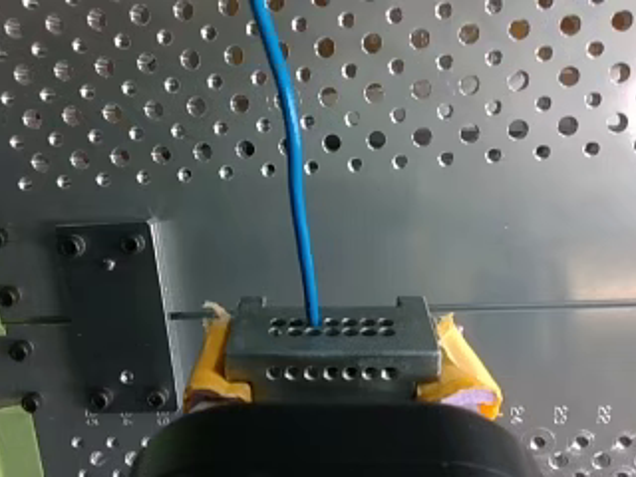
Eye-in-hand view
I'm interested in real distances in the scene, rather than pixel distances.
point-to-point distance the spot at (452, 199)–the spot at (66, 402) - 9 in
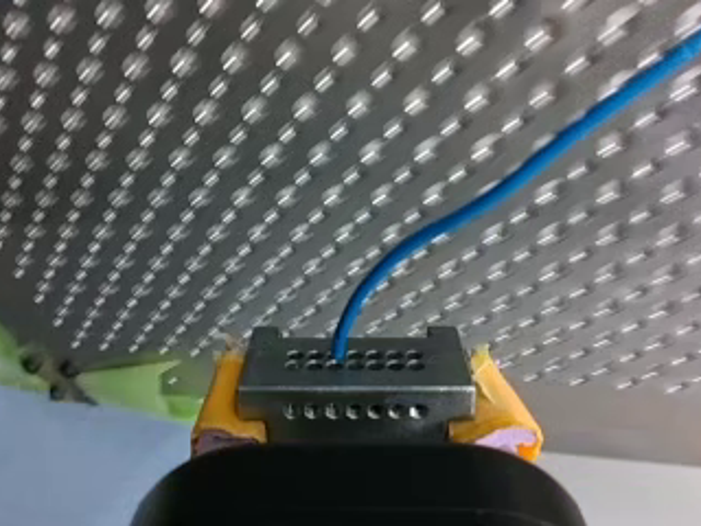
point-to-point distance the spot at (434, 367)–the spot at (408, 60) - 5 in
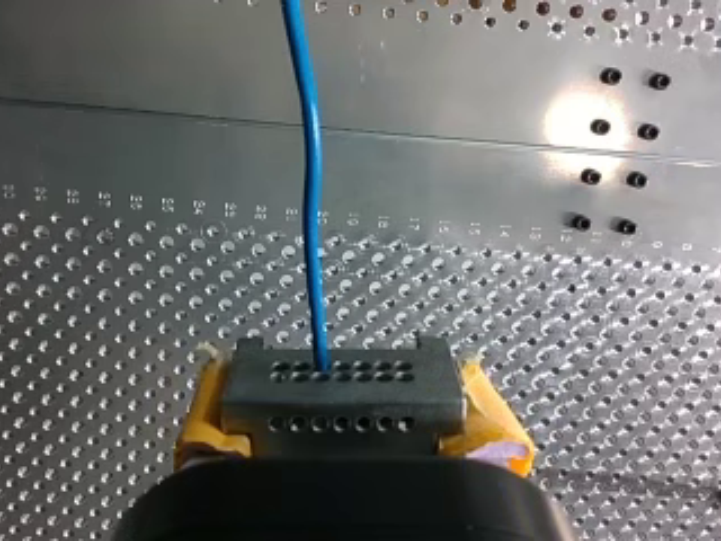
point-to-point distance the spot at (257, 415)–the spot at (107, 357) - 15 in
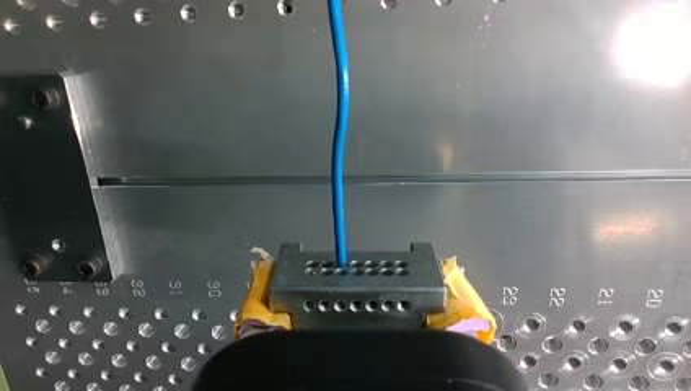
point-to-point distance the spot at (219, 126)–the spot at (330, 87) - 2 in
